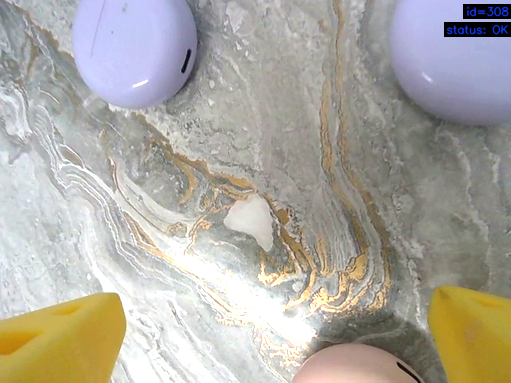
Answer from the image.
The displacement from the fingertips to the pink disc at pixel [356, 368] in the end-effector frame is 24 mm to the right, 21 mm down and 5 mm back.
